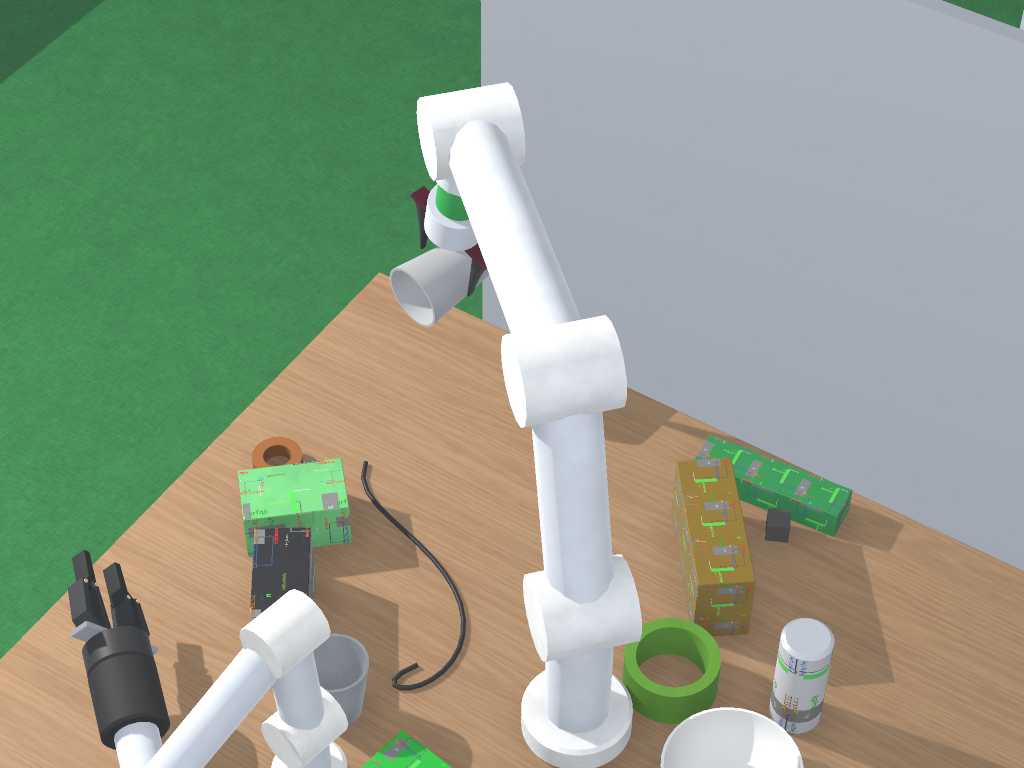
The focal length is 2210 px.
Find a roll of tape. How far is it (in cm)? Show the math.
Position in the image: (681, 645)
Endpoints: (667, 723), (675, 618)
Span in pixels = sqrt((675 - 667)^2 + (723 - 618)^2) = 105 px
Real span: about 11.0 cm
Depth = focal length * real span / span in pixels = 2210 * 11.0 / 105 = 231.5 cm
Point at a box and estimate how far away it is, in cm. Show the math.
Position in the image: (713, 546)
Endpoints: (698, 460), (728, 634)
Span in pixels = sqrt((728 - 698)^2 + (634 - 460)^2) = 177 px
Real span: about 19.1 cm
Depth = focal length * real span / span in pixels = 2210 * 19.1 / 177 = 238.5 cm
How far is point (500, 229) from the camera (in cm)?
211.6
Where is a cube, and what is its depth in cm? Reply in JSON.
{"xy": [778, 525], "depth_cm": 242.5}
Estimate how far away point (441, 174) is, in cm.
226.5
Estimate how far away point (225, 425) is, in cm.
374.9
